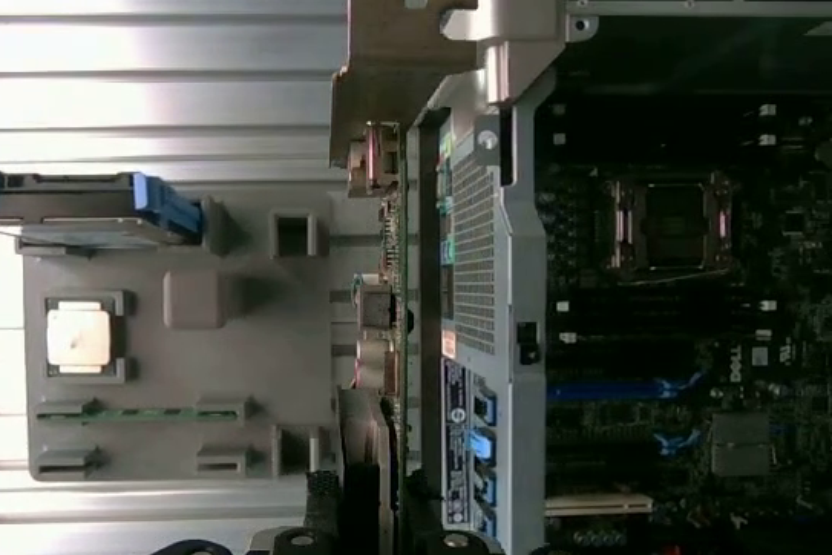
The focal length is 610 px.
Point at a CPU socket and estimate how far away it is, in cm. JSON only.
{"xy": [673, 230], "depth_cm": 42.5}
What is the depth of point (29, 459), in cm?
43.3
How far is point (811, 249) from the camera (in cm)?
43.2
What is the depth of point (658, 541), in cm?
41.8
